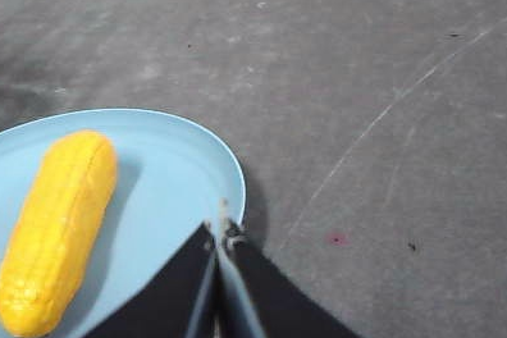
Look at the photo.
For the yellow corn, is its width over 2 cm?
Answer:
yep
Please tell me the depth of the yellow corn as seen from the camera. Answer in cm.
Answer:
25.9 cm
